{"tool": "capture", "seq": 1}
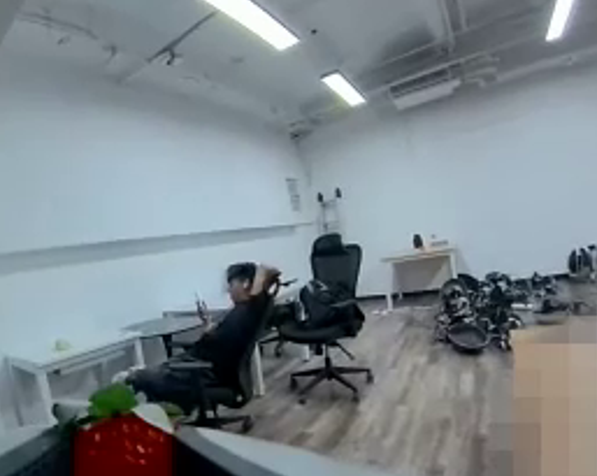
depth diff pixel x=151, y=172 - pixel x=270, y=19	0.6 m
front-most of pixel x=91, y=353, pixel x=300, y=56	pixel x=91, y=353
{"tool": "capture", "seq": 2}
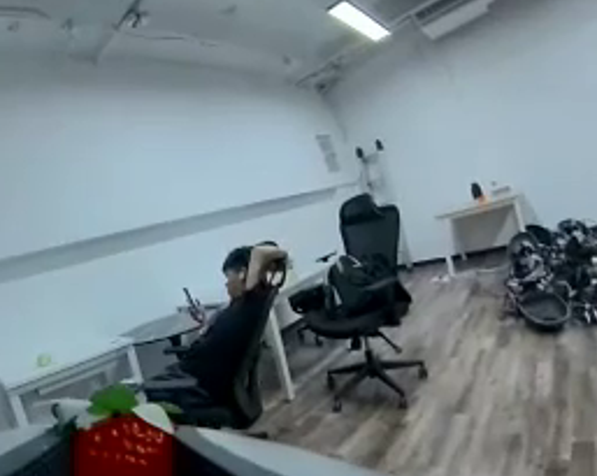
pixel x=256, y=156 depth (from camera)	4.0 m
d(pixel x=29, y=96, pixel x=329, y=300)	2.7 m
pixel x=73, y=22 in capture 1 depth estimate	2.2 m
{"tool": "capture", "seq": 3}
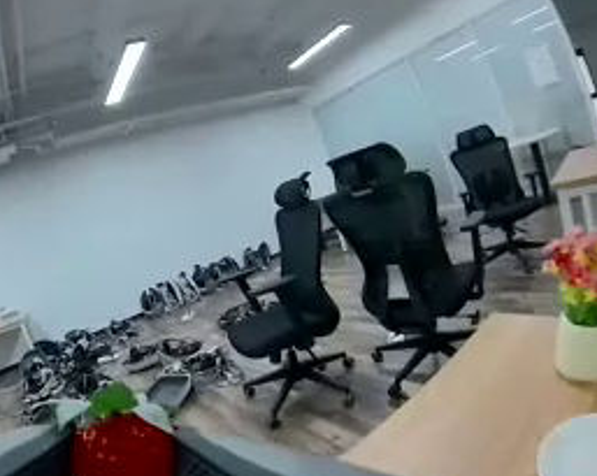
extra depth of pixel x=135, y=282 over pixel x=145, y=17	1.0 m
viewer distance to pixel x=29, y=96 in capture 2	2.0 m
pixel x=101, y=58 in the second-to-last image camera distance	2.5 m
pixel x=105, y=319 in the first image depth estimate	2.5 m
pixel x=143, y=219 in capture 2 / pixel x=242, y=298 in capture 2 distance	1.5 m
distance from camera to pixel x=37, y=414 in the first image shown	1.8 m
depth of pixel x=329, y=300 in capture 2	2.4 m
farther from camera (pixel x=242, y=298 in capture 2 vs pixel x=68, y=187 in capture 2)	pixel x=68, y=187 in capture 2
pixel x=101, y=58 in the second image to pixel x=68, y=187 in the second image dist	1.3 m
